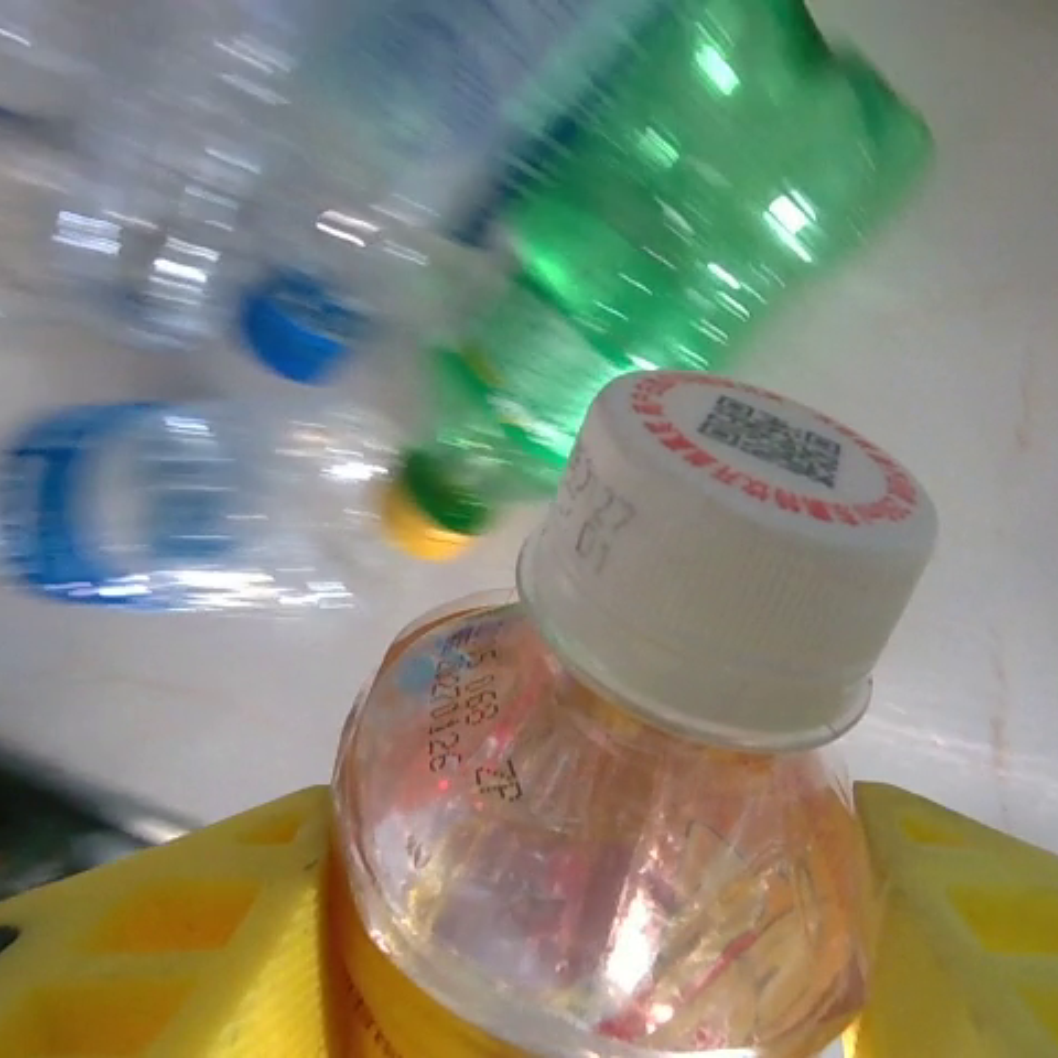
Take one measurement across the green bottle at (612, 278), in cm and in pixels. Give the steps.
Real span ≈ 14.9 cm
Edge pixels: (391, 500), (840, 51)
Apparent span = √((840 - 391)² + (500 - 51)²) = 635 px
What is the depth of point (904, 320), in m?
0.208
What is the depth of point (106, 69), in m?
0.239
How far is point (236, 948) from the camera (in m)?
0.063
